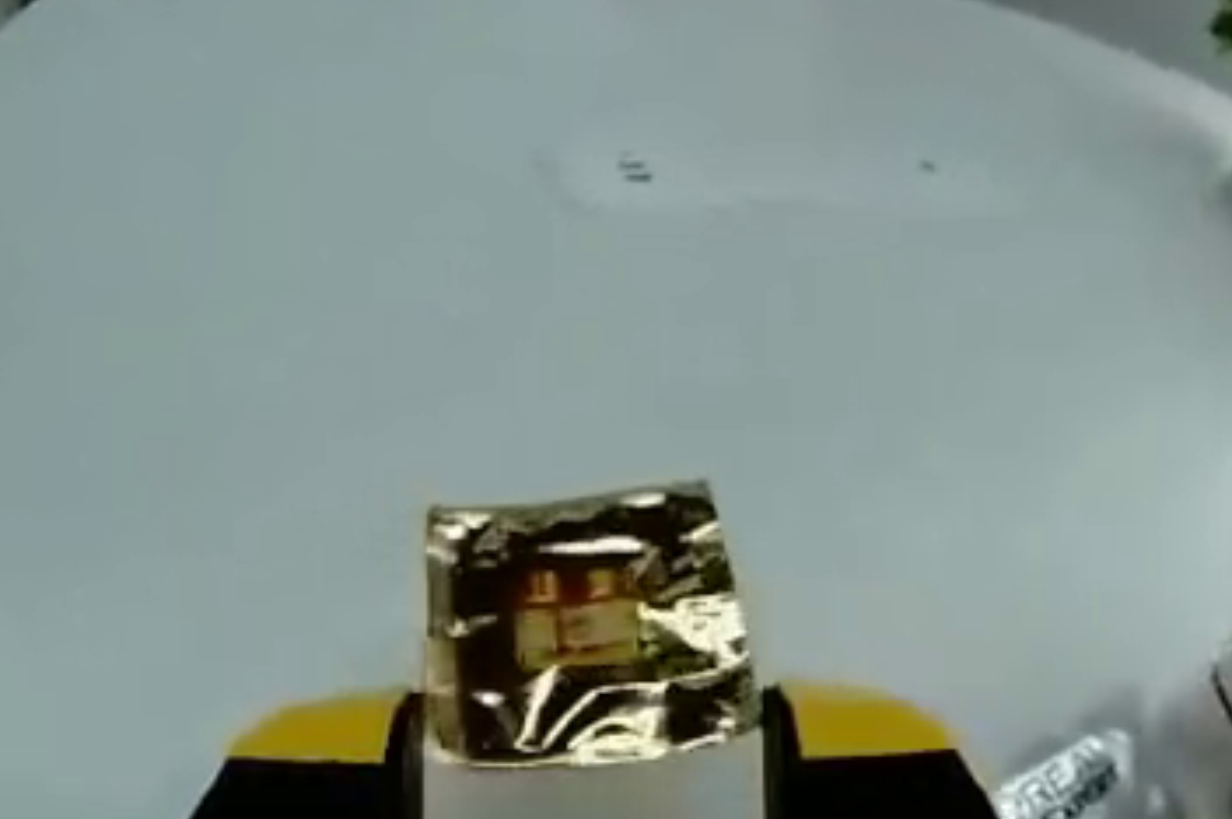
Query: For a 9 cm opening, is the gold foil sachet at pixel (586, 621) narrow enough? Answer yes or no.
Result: Yes.
